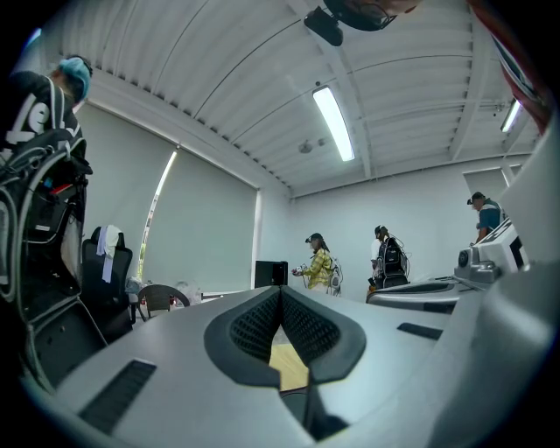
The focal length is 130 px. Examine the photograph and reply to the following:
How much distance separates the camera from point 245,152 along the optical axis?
258.4 centimetres

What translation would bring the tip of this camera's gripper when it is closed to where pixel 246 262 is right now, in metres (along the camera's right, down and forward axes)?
(-0.752, 0.805, 2.656)

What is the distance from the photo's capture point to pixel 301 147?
189.5cm

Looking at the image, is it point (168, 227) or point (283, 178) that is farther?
point (283, 178)

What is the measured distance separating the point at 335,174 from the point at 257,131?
84.94 inches

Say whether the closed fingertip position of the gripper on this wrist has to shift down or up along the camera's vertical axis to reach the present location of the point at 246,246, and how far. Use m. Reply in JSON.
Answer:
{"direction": "down", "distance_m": 0.446}

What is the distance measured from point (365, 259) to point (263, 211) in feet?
8.578

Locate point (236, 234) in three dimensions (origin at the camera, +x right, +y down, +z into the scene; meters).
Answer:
(-0.910, 0.218, 2.663)

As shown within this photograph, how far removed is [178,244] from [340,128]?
291.4 cm

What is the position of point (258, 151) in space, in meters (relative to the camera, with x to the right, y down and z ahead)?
(-0.462, -1.515, 2.565)

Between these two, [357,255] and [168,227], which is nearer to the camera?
[168,227]

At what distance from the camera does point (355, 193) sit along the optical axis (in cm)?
308.7

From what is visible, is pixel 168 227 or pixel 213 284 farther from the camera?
pixel 213 284

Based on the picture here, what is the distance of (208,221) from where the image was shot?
220.8cm

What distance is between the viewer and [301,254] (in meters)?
3.530

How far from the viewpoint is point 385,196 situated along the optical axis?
2653 mm

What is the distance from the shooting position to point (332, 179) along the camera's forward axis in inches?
130.82

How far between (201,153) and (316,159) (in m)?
2.329

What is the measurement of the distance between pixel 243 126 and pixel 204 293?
2983 mm

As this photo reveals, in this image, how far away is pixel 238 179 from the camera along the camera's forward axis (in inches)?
111.88

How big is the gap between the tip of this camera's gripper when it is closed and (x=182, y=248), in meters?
2.320

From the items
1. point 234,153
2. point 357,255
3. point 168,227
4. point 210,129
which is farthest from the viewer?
point 357,255

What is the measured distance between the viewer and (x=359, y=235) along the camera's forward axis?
284.2 cm

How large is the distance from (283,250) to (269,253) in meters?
0.531

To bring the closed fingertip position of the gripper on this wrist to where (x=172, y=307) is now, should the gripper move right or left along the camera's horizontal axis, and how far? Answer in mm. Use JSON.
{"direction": "left", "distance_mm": 1518}

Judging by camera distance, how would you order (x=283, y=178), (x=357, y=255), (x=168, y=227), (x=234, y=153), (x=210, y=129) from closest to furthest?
(x=168, y=227) < (x=210, y=129) < (x=234, y=153) < (x=357, y=255) < (x=283, y=178)

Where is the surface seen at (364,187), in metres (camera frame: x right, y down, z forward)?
(2.134, -0.917, 2.981)
